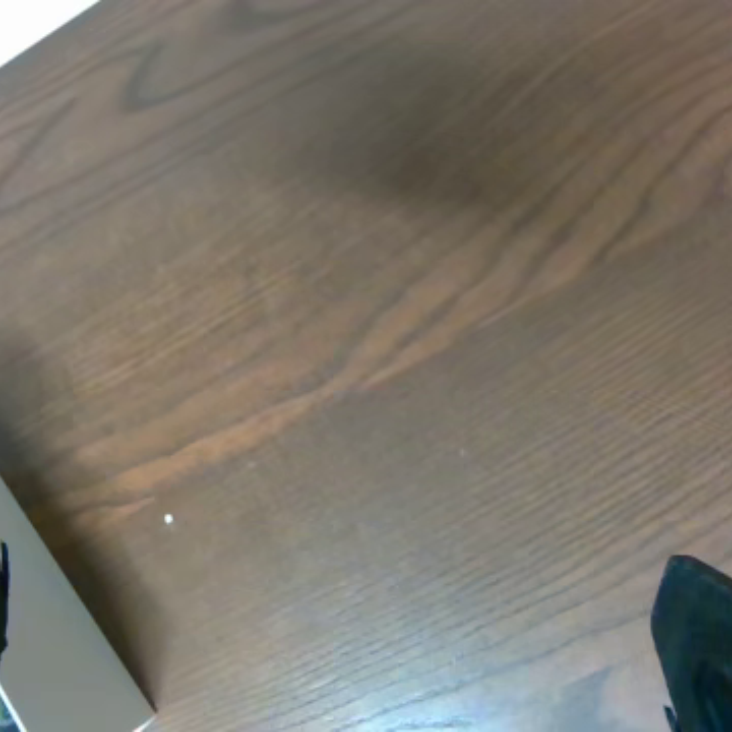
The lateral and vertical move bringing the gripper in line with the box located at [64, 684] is 0.137 m left and 0.220 m down.
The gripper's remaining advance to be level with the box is 0.166 m.
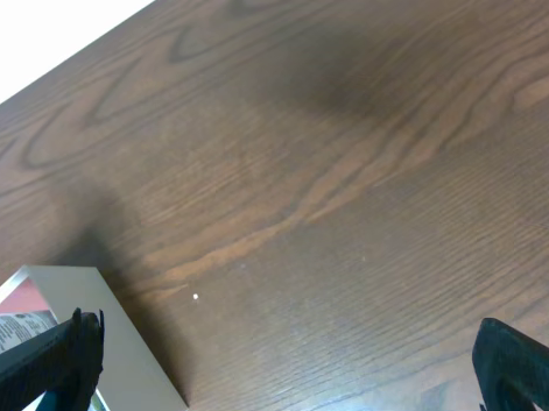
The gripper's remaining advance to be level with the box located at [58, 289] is 0.219 m.
